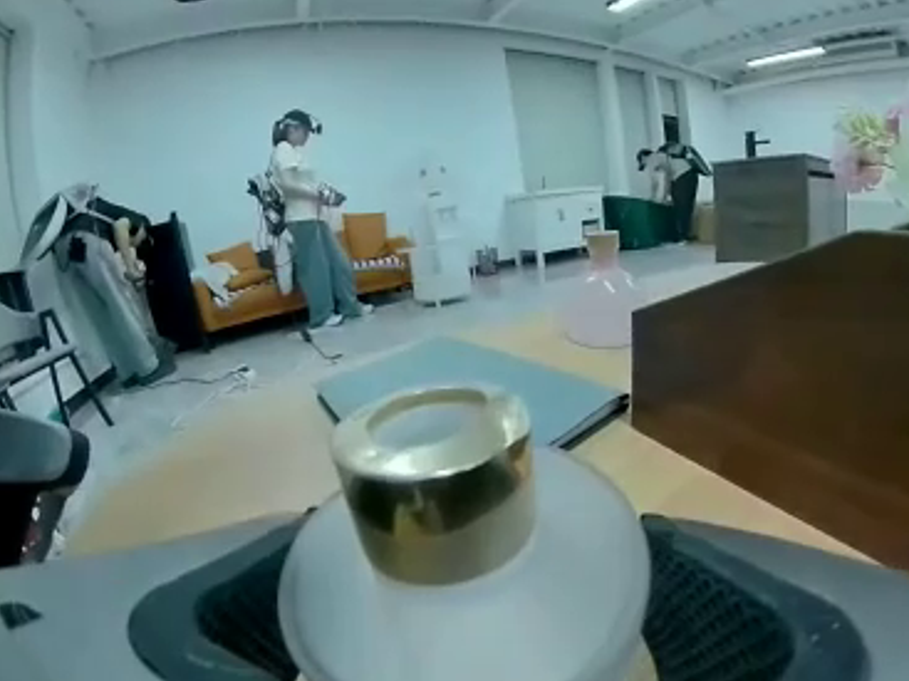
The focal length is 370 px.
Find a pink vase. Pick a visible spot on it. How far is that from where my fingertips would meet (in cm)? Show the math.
Where the fingertips would meet: at (452, 506), depth ≈ 10.7 cm
Pink vase: at (595, 315), depth ≈ 32.5 cm
Ahead = object depth − fingertip depth = 32.5 − 10.7 = 21.8 cm
Right of the fingertips ≈ 11.5 cm
Down from the fingertips ≈ -6.7 cm
Total distance = √(ahead² + right² + down²) = √(21.8² + 11.5² + (-6.7)²) = 25.5 cm
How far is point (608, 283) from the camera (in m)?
0.32
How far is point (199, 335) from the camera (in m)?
2.48
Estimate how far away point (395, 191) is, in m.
3.57
